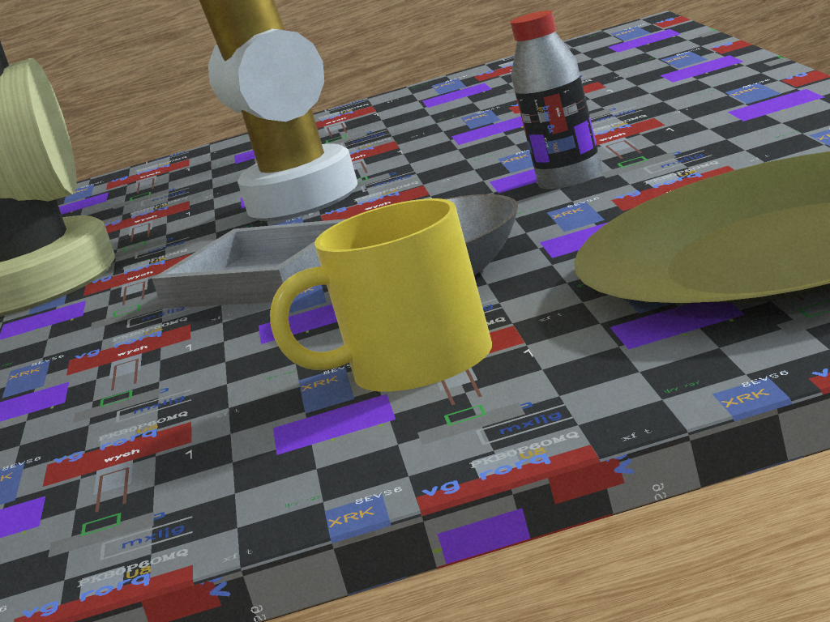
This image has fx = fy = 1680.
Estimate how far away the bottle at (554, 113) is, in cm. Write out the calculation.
True size ≈ 12.3 cm
Edge pixels: (530, 14), (572, 185)
Size in the image = √((572 − 530)² + (185 − 14)²) = 176 px
Depth = focal length × true size / size in the image = 1680 × 12.3 / 176 = 117.4 cm
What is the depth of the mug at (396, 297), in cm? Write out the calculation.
True size ≈ 11.1 cm
Edge pixels: (273, 331), (473, 277)
Size in the image = √((473 − 273)² + (331 − 277)²) = 207 px
Depth = focal length × true size / size in the image = 1680 × 11.1 / 207 = 90.1 cm
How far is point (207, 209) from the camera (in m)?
1.420
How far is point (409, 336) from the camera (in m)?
0.881
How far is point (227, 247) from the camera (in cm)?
121.5
